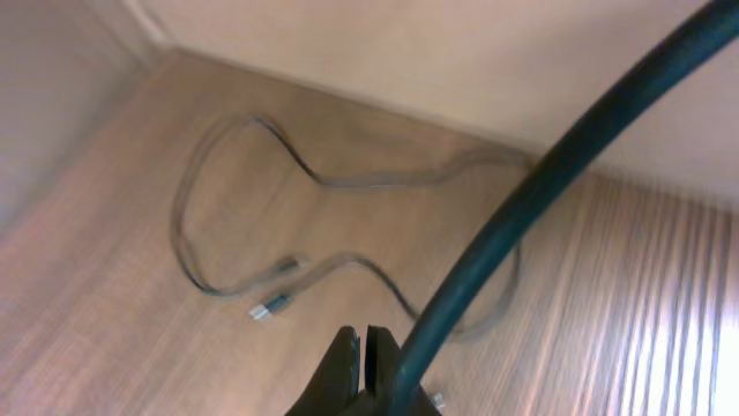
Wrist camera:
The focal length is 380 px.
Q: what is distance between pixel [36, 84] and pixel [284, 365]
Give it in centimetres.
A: 37.4
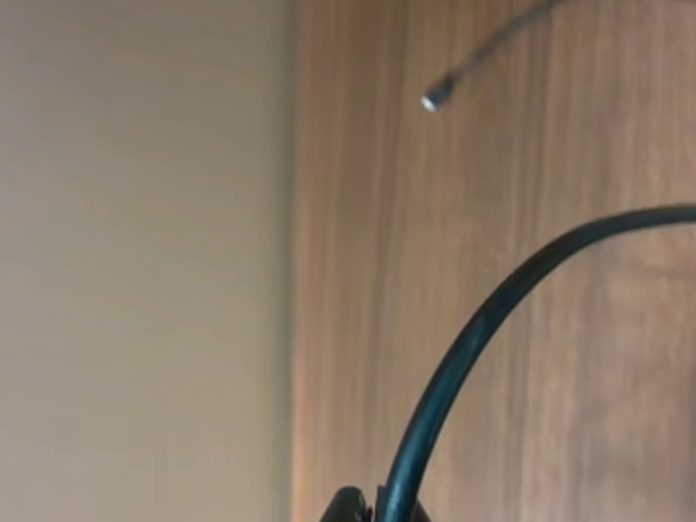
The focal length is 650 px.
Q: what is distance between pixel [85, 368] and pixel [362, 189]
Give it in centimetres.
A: 23.5
